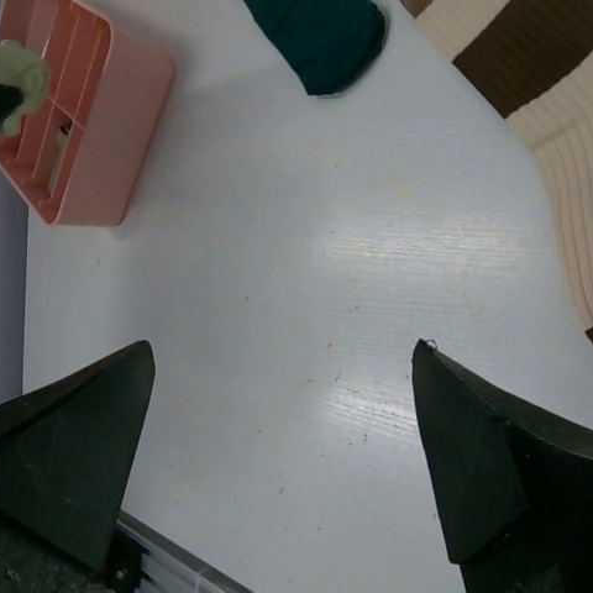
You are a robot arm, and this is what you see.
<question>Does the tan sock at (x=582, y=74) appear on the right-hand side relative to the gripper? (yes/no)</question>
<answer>yes</answer>
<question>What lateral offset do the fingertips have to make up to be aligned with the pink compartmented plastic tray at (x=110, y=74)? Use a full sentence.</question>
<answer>Measured sideways from the fingers, the position of the pink compartmented plastic tray at (x=110, y=74) is 18.5cm to the left.</answer>
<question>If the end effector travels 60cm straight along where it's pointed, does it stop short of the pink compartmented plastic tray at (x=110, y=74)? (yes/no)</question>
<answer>no</answer>
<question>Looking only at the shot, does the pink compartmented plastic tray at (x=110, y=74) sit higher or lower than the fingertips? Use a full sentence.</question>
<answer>In the shot, the pink compartmented plastic tray at (x=110, y=74) appears higher than the fingertips.</answer>
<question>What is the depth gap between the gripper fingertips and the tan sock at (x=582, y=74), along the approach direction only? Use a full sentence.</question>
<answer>Along the tool axis, the tan sock at (x=582, y=74) sits beyond the tool tip by 20.5cm.</answer>
